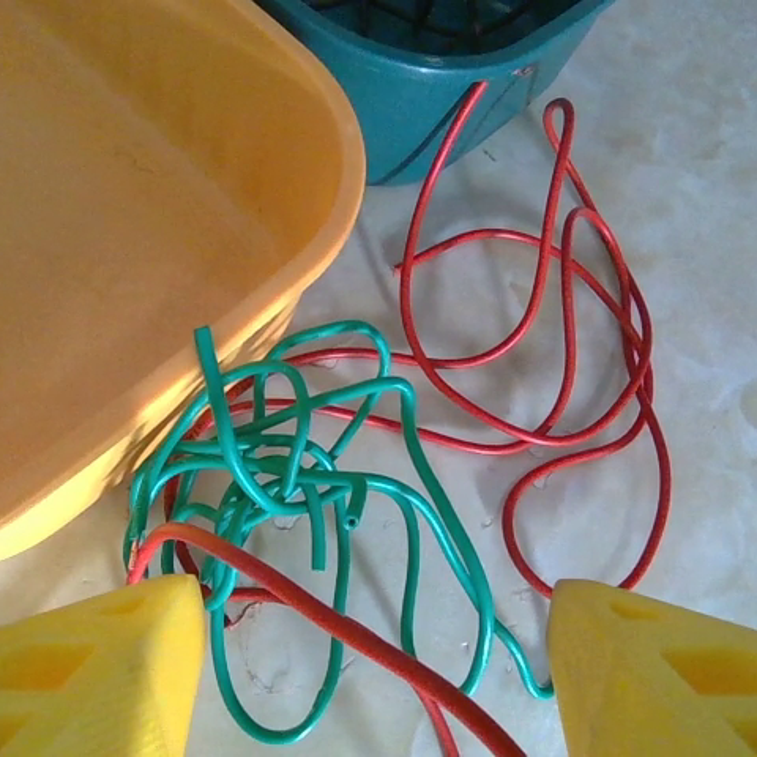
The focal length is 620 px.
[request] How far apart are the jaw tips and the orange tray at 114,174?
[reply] approx 172 millimetres
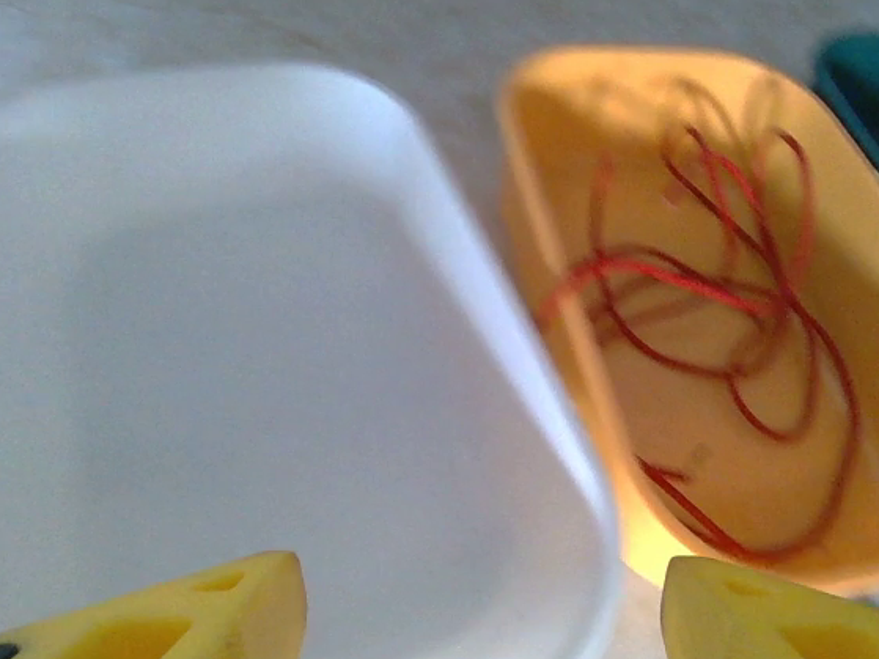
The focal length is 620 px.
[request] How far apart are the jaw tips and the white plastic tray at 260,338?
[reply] approx 185 millimetres
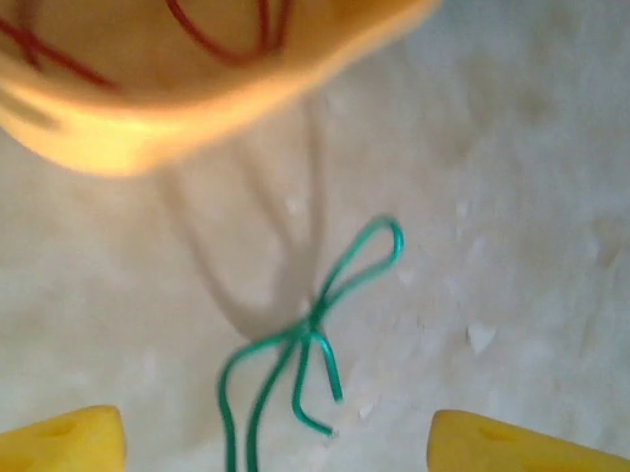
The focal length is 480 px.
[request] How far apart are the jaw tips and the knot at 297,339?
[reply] approx 79 millimetres
